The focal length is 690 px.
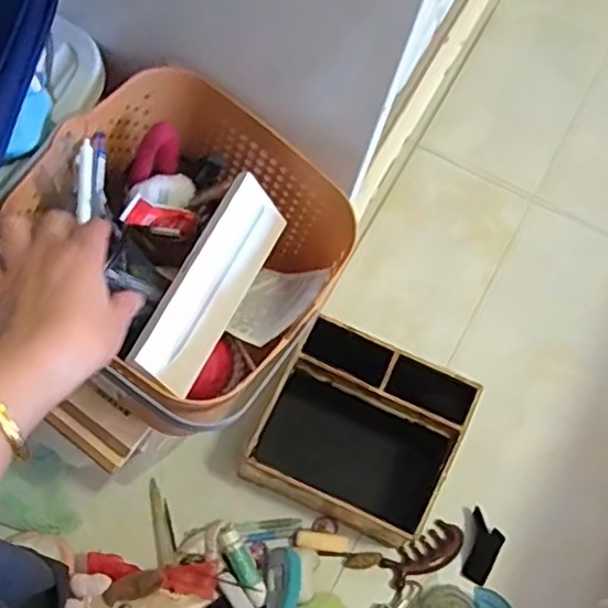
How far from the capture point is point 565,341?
101.5 centimetres

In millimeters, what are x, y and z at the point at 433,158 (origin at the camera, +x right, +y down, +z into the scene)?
(177, -196, 1108)

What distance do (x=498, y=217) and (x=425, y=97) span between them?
8.72 inches

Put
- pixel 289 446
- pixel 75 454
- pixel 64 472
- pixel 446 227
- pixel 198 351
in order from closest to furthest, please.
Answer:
pixel 198 351 < pixel 75 454 < pixel 64 472 < pixel 289 446 < pixel 446 227

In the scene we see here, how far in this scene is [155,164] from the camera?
0.612 meters

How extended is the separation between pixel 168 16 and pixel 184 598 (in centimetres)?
57.3

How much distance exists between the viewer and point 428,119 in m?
1.138

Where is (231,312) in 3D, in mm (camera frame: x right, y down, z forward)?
(-63, 10, 586)

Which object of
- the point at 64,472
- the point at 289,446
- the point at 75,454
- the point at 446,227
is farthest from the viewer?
the point at 446,227

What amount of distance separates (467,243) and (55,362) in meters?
0.765

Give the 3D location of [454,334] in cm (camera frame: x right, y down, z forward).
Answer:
(19.5, 5.0, 97.5)

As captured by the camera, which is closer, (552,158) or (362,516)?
(362,516)

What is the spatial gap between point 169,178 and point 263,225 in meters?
0.091

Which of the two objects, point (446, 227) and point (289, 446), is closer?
point (289, 446)

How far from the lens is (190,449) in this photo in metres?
1.021

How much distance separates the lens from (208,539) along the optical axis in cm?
77.0

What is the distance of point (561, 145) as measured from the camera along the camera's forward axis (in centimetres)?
115.4

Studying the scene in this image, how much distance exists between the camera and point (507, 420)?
0.941m

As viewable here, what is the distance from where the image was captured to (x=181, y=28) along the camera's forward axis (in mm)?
603

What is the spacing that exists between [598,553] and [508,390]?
0.233m

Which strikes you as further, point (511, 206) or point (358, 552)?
point (511, 206)

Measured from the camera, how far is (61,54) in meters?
0.611

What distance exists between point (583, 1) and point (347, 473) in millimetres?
952
